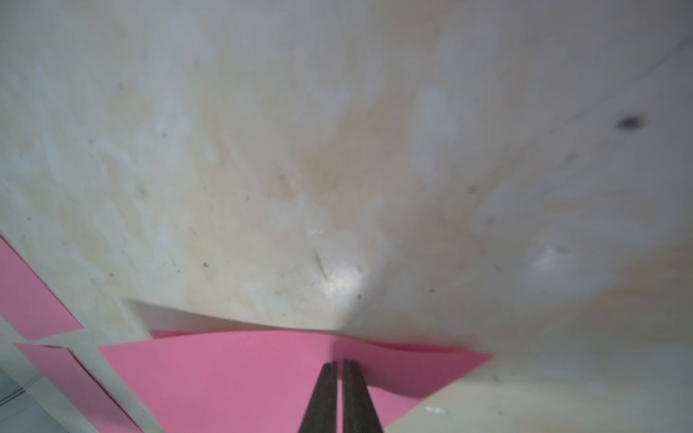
the pink paper @ 54,361 lateral offset (mm): left: 335
distance from camera to the pink paper @ 54,361 (mm): 280
